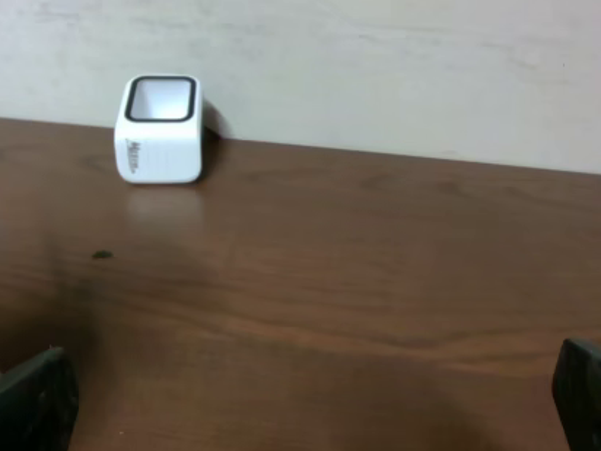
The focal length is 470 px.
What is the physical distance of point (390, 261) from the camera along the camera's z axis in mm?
404

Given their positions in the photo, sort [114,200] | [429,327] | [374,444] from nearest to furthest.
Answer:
[374,444], [429,327], [114,200]

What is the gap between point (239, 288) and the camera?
0.37 meters

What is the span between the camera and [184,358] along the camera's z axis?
12.18 inches

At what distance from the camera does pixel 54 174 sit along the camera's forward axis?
1.689ft

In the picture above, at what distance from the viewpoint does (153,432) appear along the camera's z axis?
26.5 centimetres

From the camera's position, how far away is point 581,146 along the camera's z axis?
0.55 m

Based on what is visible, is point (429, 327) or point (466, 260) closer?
point (429, 327)

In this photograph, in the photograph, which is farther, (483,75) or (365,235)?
(483,75)

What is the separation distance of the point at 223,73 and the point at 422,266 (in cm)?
33.6

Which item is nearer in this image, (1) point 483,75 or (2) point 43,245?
(2) point 43,245

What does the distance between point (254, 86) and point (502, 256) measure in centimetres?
34.1

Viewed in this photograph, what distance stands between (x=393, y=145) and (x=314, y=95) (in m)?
0.12

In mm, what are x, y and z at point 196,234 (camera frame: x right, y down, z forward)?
(-94, 8, 431)

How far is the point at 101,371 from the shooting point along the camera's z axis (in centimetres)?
29.9

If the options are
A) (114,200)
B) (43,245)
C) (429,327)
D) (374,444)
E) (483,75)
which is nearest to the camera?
(374,444)

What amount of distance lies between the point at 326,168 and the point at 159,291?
260 millimetres

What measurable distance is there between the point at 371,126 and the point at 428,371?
34.5 cm

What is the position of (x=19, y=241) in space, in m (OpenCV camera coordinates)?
(-0.242, 0.014, 0.410)

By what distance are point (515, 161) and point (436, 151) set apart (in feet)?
0.32

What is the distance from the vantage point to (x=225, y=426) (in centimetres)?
26.9

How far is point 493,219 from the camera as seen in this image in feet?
1.54

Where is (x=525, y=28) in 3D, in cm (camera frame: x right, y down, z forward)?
(24.0, -21.0, 49.2)
